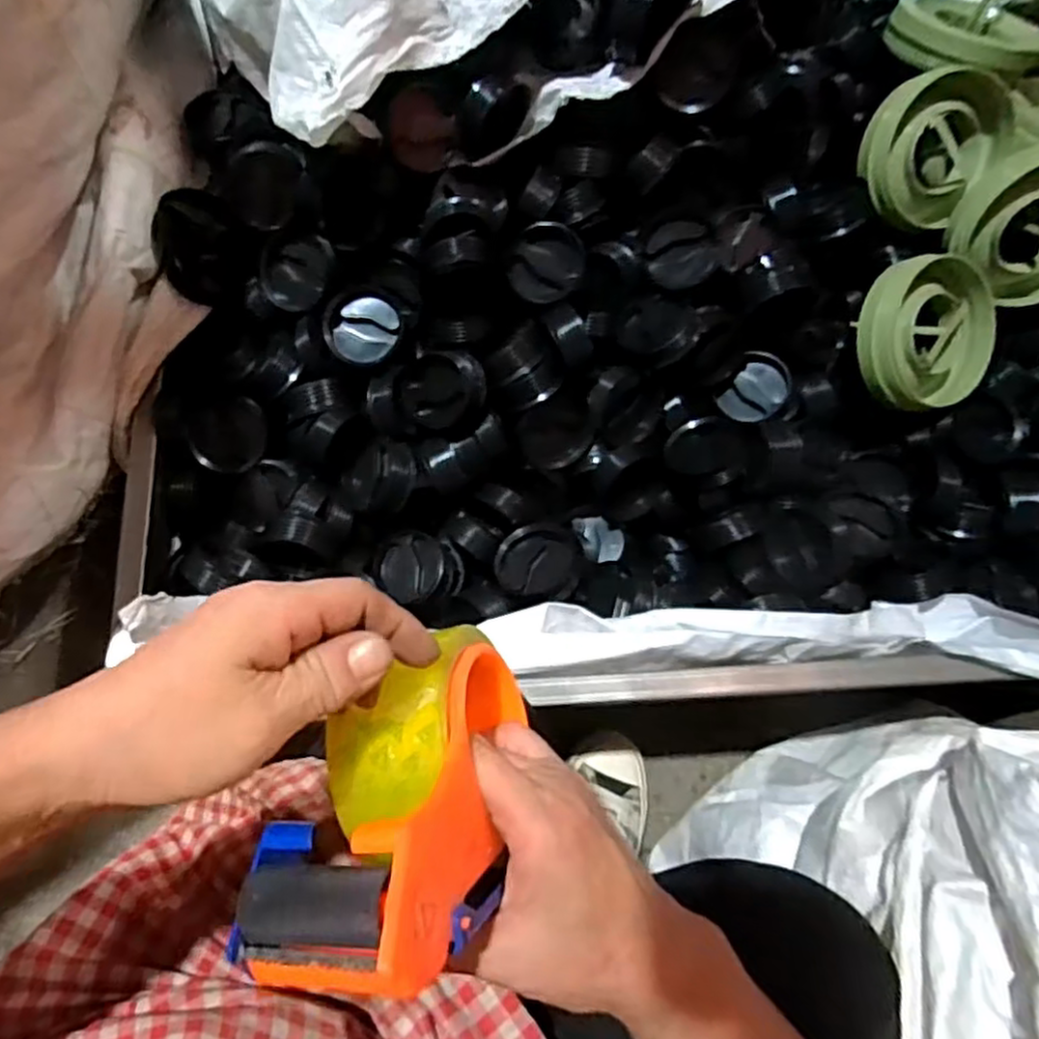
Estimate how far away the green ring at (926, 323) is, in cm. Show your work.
Endpoints: (925, 255), (925, 411)
Physical span ≈ 14.1 cm
Span in pixels = 411 - 255 = 156 px
Focal length ≈ 700 px
Distance = focal length * physical span / span in pixels = 700 * 14.1 / 156 = 63.3 cm
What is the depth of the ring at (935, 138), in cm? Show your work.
Endpoints: (990, 73), (887, 221)
Physical span ≈ 16.6 cm
Span in pixels = sqrt((990 - 887)^2 + (221 - 73)^2) = 180 px
Distance = focal length * physical span / span in pixels = 700 * 16.6 / 180 = 64.6 cm
